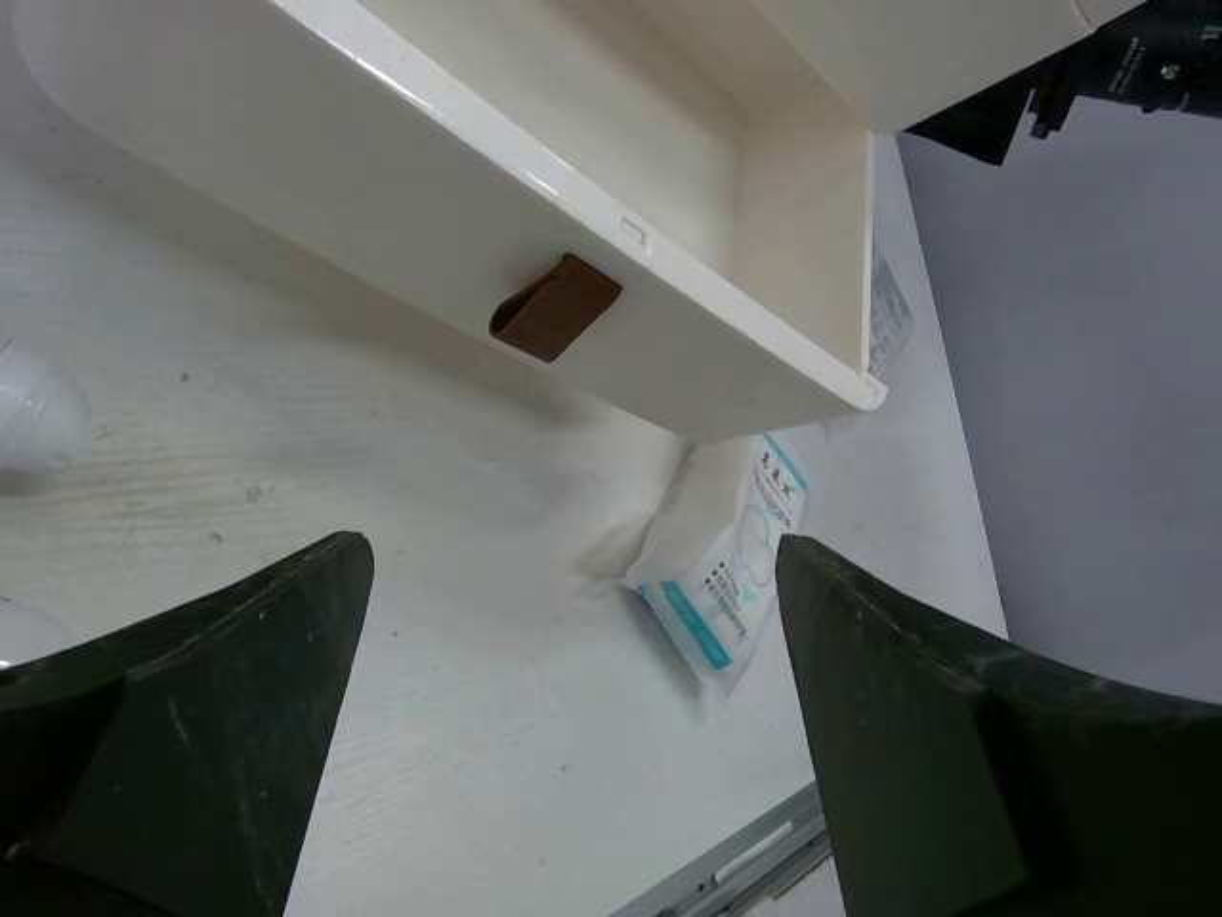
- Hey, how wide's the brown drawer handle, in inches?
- approximately 0.8 in
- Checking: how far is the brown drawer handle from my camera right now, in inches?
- approximately 8.3 in
